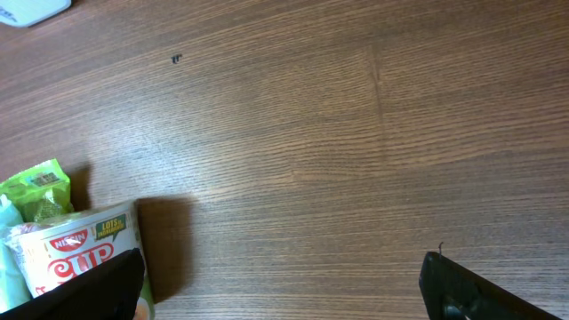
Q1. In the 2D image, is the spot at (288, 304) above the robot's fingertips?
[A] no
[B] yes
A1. A

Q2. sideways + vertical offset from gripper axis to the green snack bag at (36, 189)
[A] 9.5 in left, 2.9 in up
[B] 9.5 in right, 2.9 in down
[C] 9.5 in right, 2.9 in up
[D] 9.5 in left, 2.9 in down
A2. D

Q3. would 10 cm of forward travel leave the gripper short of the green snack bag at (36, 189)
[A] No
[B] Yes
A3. B

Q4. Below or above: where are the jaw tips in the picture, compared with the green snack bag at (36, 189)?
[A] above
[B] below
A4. B

